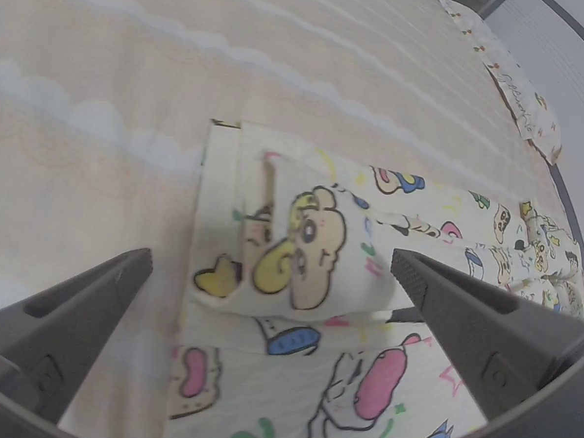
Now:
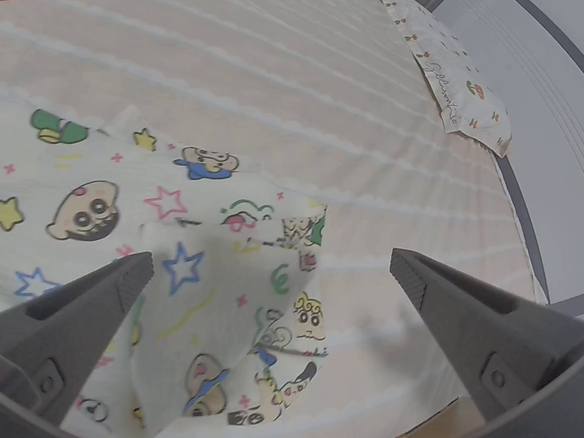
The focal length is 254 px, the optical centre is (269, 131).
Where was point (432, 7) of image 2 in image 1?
[480, 18]
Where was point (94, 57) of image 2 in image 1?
[316, 30]
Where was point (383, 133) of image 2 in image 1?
[501, 137]
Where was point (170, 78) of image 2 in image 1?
[387, 68]
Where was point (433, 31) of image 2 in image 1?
[497, 43]
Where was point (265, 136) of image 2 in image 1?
[459, 134]
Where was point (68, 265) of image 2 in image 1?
hidden
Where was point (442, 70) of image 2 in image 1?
[514, 81]
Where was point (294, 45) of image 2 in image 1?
[431, 49]
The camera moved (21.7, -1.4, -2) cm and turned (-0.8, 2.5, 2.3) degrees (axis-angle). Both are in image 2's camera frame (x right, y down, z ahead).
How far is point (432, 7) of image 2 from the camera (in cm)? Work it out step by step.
Match in image 1: (480, 18)
Lens distortion: too large to triangulate
Depth by eye ≈ 113.9 cm
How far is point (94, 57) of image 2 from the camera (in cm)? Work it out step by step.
Match in image 1: (316, 30)
Lens distortion: too large to triangulate
Depth by eye ≈ 23.5 cm
